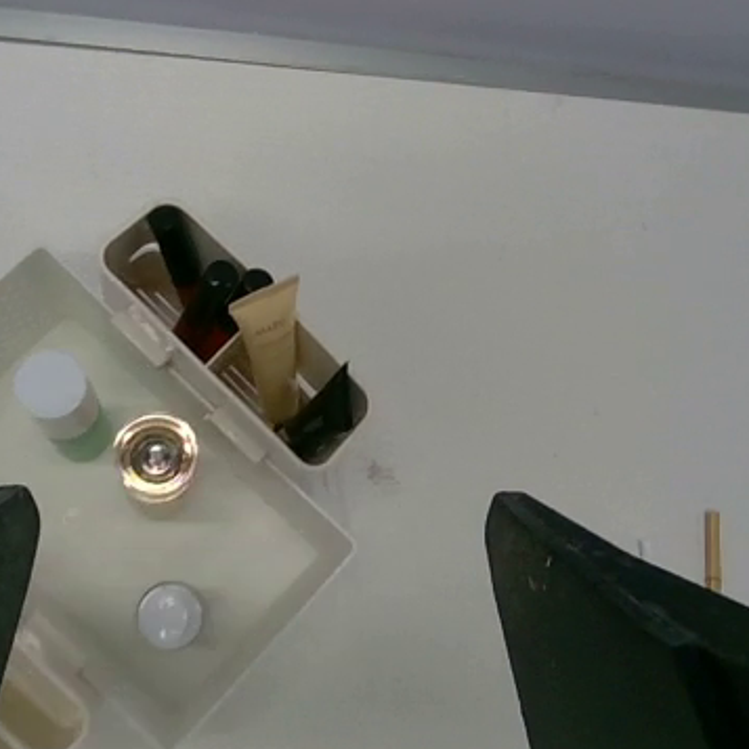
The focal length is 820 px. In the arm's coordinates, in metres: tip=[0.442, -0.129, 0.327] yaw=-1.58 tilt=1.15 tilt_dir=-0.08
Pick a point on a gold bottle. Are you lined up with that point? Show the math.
Gold bottle: pixel (156, 460)
Spot straight below the gripper: (189, 586)
Error right in the picture ≈ -0.019 m
Error up in the picture ≈ 0.048 m
Picture right, in the arm's axes = (cos(yaw), sin(yaw)) = (cos(-1.58), sin(-1.58)) = (-0.009, -1.000)
Picture up, in the arm's axes = (-sin(yaw), cos(yaw)) = (1.000, -0.009)
Move = error right × picture right + error up × picture up = -0.019 × (-0.009, -1.000) + 0.048 × (1.000, -0.009) = (0.048, 0.019) m
New position = tip + move = (0.442, -0.129) + (0.048, 0.019) = (0.490, -0.110) m
Length of the move = √(0.048² + 0.019²) = 0.052 m
Lined up (within 0.02 m)? 0.052 ≥ 0.02, so no
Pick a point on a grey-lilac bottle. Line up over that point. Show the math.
Grey-lilac bottle: pixel (170, 617)
Spot straight below the gripper: (189, 586)
Error right in the picture ≈ -0.011 m
Error up in the picture ≈ -0.018 m
Picture right, in the arm's axes = (cos(yaw), sin(yaw)) = (cos(-1.58), sin(-1.58)) = (-0.009, -1.000)
Picture up, in the arm's axes = (-sin(yaw), cos(yaw)) = (1.000, -0.009)
Move = error right × picture right + error up × picture up = -0.011 × (-0.009, -1.000) + (-0.018) × (1.000, -0.009) = (-0.018, 0.011) m
New position = tip + move = (0.442, -0.129) + (-0.018, 0.011) = (0.424, -0.118) m
Length of the move = √((-0.018)² + 0.011²) = 0.021 m
Lined up before moving (within 0.02 m)? 0.021 ≥ 0.02, so no
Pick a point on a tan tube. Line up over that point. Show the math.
Tan tube: pixel (265, 340)
Spot straight below the gripper: (189, 586)
Error right in the picture ≈ 0.021 m
Error up in the picture ≈ 0.089 m
Picture right, in the arm's axes = (cos(yaw), sin(yaw)) = (cos(-1.58), sin(-1.58)) = (-0.009, -1.000)
Picture up, in the arm's axes = (-sin(yaw), cos(yaw)) = (1.000, -0.009)
Move = error right × picture right + error up × picture up = 0.021 × (-0.009, -1.000) + 0.089 × (1.000, -0.009) = (0.089, -0.022) m
New position = tip + move = (0.442, -0.129) + (0.089, -0.022) = (0.531, -0.151) m
Length of the move = √(0.089² + (-0.022)²) = 0.092 m
Lined up before moving (within 0.02 m)? 0.092 ≥ 0.02, so no
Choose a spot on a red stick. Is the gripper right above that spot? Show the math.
Red stick: pixel (206, 315)
Spot straight below the gripper: (189, 586)
Error right in the picture ≈ -0.002 m
Error up in the picture ≈ 0.102 m
Picture right, in the arm's axes = (cos(yaw), sin(yaw)) = (cos(-1.58), sin(-1.58)) = (-0.009, -1.000)
Picture up, in the arm's axes = (-sin(yaw), cos(yaw)) = (1.000, -0.009)
Move = error right × picture right + error up × picture up = -0.002 × (-0.009, -1.000) + 0.102 × (1.000, -0.009) = (0.102, 0.001) m
New position = tip + move = (0.442, -0.129) + (0.102, 0.001) = (0.544, -0.128) m
Length of the move = √(0.102² + 0.001²) = 0.102 m
Lined up (within 0.02 m)? 0.102 ≥ 0.02, so no
